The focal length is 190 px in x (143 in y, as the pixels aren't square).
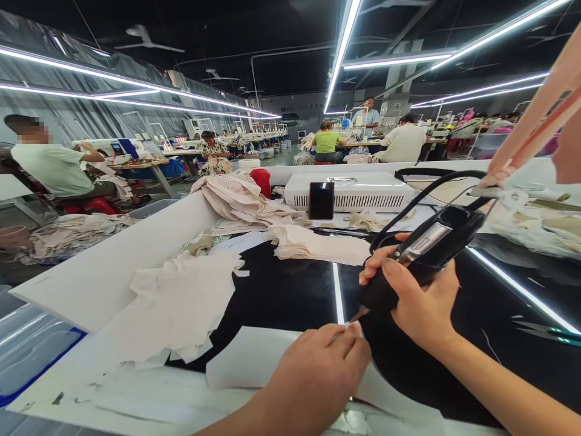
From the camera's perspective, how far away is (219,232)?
54.7 cm

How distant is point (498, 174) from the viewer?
124 mm

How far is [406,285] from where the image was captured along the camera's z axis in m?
0.162

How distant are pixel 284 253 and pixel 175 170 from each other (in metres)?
2.968

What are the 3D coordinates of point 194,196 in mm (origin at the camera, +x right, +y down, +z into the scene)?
(-288, -84, 550)

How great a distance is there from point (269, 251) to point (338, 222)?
0.797ft

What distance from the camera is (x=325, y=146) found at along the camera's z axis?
275.9 centimetres

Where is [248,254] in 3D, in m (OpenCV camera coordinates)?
(-0.109, 0.126, 0.481)

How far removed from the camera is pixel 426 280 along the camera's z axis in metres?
0.185

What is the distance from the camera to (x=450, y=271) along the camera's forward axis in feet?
0.603

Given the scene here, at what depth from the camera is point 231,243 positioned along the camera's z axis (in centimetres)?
48.4

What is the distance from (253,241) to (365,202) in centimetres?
40.4

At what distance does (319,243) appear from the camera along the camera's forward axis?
0.409m

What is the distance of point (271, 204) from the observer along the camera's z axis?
1.981 ft

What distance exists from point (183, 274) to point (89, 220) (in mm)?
1467

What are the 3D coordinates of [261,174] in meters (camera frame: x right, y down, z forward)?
(-0.108, -0.212, 0.692)
